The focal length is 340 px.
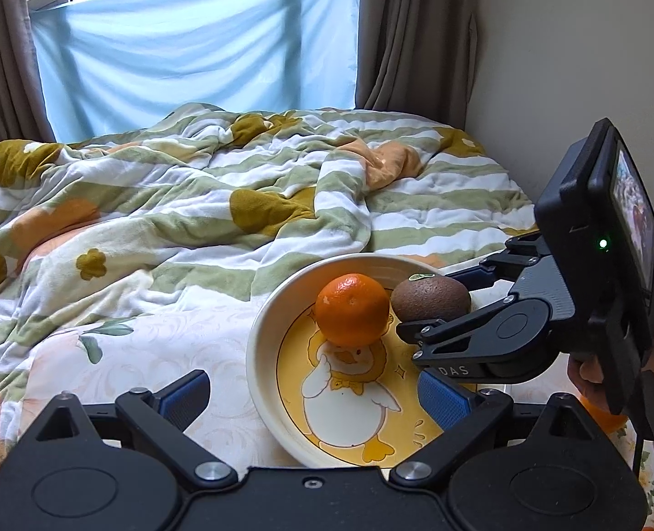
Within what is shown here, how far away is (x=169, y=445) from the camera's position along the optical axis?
6.3 centimetres

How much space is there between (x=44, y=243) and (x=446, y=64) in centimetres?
142.0

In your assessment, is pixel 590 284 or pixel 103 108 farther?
pixel 103 108

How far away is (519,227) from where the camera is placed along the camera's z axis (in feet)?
2.256

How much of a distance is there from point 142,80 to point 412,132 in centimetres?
101.8

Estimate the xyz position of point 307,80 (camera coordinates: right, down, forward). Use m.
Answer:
(-0.073, -0.760, 1.243)

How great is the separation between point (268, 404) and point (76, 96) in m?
1.462

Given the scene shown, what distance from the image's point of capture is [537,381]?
0.246 meters

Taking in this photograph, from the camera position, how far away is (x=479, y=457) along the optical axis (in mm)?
58

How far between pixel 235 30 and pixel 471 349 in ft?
4.396

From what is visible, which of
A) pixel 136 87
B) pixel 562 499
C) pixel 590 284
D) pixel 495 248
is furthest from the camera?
pixel 136 87

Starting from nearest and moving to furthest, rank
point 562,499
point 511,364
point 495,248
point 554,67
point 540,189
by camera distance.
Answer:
point 562,499, point 511,364, point 495,248, point 554,67, point 540,189

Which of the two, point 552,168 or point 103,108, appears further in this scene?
point 103,108

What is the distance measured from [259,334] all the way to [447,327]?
128 millimetres

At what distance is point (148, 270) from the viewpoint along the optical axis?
56.1cm

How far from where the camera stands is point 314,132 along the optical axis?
0.941 metres

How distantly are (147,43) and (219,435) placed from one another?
1356mm

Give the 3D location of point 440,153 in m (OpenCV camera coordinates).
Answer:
(0.326, -0.326, 0.903)

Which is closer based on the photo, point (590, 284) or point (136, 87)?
point (590, 284)

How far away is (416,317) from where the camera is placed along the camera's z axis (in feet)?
0.778

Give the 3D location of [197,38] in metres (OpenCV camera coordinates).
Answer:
(-0.467, -0.868, 1.001)

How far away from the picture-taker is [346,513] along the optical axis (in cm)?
4.7

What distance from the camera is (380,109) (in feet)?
4.045
